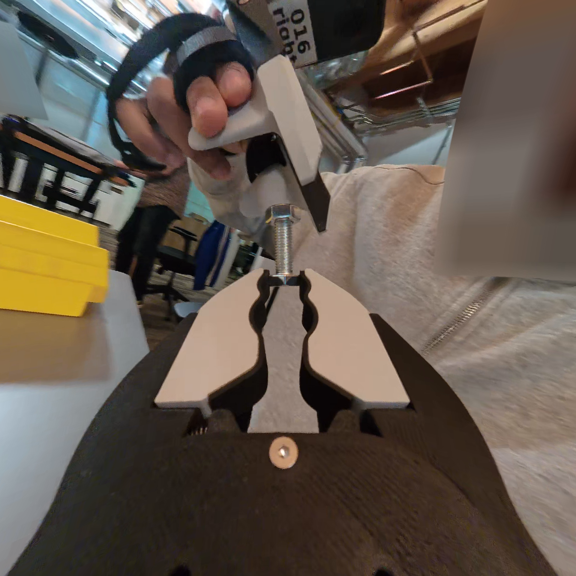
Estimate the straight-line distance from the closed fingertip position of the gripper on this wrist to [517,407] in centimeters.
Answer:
19.6

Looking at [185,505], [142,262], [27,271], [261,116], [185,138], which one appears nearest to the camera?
[185,505]

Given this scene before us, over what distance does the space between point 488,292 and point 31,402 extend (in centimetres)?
38.0

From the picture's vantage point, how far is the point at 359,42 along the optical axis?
17.5 centimetres

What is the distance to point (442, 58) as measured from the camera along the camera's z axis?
220.8 cm

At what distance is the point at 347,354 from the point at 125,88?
19.7 cm

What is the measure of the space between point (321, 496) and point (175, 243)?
330.3 centimetres

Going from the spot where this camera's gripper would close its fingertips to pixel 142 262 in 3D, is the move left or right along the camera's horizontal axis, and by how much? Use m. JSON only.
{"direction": "left", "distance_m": 1.187}

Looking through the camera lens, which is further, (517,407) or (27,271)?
(27,271)

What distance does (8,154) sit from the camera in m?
1.10

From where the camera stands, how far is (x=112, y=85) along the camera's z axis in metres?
0.15

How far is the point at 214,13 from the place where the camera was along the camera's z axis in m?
2.11

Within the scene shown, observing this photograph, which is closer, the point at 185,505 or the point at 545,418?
the point at 185,505

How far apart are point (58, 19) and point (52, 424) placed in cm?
564.7

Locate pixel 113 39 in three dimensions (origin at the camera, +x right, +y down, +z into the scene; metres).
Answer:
(-2.487, -3.545, 3.451)

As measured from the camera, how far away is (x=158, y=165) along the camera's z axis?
0.582 feet

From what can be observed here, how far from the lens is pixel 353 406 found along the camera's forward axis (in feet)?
0.21

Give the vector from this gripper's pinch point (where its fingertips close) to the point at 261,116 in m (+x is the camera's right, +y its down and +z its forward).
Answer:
(-0.011, -0.068, -0.035)

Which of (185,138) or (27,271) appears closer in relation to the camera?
(185,138)

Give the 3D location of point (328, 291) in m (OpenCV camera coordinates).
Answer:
(0.018, 0.002, 0.106)

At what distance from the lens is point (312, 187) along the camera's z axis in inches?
5.69

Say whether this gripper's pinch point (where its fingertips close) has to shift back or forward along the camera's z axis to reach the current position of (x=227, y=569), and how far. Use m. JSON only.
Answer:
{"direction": "back", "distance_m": 0.107}

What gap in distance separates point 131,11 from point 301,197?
475.4 centimetres

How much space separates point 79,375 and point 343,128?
3209mm

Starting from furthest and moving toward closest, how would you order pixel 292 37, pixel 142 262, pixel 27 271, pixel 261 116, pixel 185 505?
pixel 142 262 → pixel 27 271 → pixel 292 37 → pixel 261 116 → pixel 185 505

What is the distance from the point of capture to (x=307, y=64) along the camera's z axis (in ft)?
0.62

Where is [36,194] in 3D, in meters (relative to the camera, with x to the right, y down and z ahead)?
(-1.325, -0.490, 1.271)
